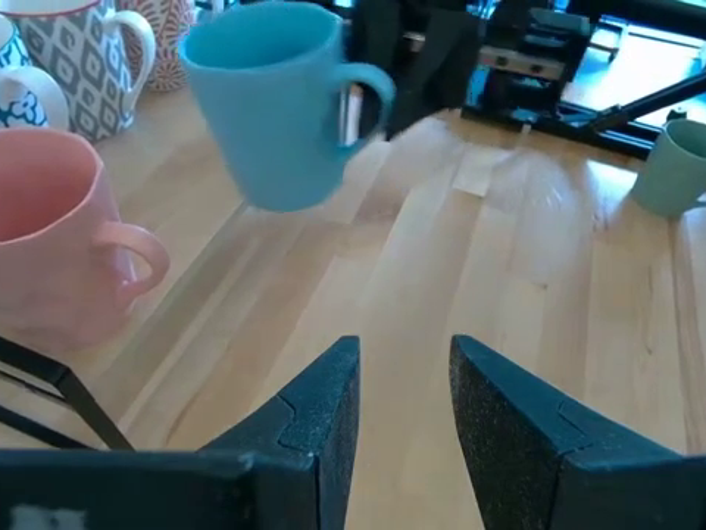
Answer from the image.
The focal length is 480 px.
more remote of pixel (137, 289) and pixel (387, 464): pixel (387, 464)
farther from lens, pixel (18, 317) or pixel (665, 317): pixel (665, 317)
viewer distance to pixel (199, 218): 35.5 cm
camera-to-pixel (331, 336) distance: 47.0 cm
estimated depth of pixel (424, 324): 48.8 cm
